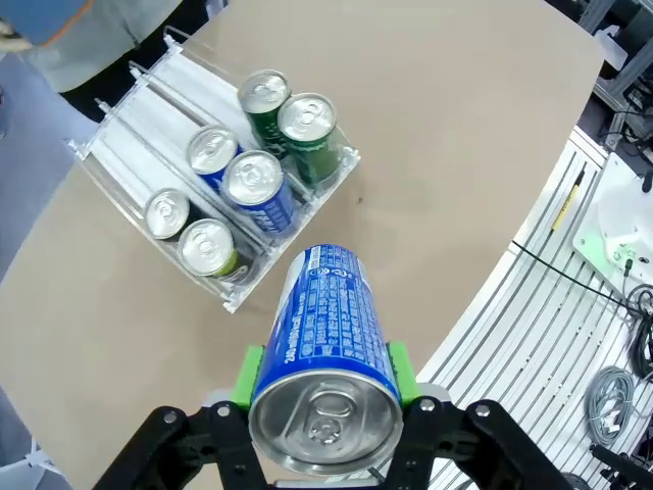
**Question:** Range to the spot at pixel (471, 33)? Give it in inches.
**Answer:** 19.6in

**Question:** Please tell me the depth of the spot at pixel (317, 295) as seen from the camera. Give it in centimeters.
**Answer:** 14.3cm

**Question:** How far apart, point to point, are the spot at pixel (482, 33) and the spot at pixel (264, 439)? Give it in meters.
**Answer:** 0.632m

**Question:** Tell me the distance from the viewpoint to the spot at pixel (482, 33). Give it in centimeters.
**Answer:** 49.7cm

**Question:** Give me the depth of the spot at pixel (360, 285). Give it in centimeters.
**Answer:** 16.4cm

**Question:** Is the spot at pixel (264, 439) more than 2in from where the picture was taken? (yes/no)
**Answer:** Yes

